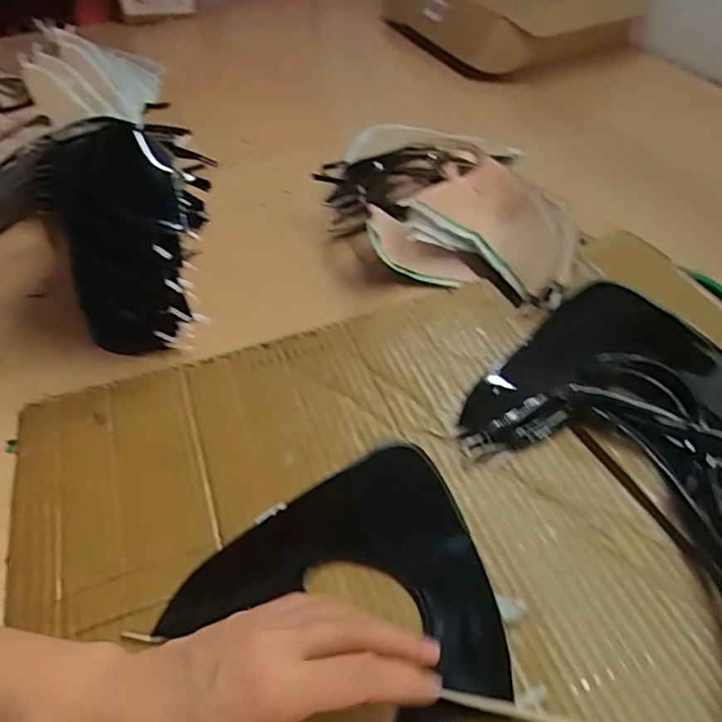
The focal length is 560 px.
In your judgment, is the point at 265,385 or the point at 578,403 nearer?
the point at 578,403

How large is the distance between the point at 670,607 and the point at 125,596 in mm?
339

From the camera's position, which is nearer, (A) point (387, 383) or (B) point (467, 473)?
(B) point (467, 473)

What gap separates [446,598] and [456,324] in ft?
0.82

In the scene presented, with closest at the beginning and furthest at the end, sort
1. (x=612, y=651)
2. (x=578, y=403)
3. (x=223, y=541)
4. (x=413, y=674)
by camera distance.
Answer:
(x=413, y=674)
(x=612, y=651)
(x=223, y=541)
(x=578, y=403)

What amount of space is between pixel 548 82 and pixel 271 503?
887 mm

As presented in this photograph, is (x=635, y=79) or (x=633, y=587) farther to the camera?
(x=635, y=79)

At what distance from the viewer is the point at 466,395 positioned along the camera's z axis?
0.45 m

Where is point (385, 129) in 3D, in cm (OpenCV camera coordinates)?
(3.3, -30.9, 75.0)

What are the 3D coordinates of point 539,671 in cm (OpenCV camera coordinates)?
(10.2, 17.7, 31.9)

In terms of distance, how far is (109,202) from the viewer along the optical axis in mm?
435

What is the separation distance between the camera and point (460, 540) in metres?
0.37

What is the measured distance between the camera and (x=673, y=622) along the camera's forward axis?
33.7cm

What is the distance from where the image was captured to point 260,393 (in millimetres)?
468

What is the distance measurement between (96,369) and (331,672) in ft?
1.16

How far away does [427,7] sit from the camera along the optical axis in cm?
97.3

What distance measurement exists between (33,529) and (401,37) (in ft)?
3.29

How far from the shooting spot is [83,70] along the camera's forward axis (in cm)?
81.7

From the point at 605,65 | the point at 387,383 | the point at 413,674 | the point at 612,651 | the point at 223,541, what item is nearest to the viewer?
the point at 413,674

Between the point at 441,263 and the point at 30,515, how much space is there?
420 mm

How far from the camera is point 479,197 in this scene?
0.56 metres

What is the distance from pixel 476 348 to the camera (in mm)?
491

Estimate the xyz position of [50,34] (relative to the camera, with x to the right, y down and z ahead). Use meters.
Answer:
(-0.473, -0.497, 0.855)
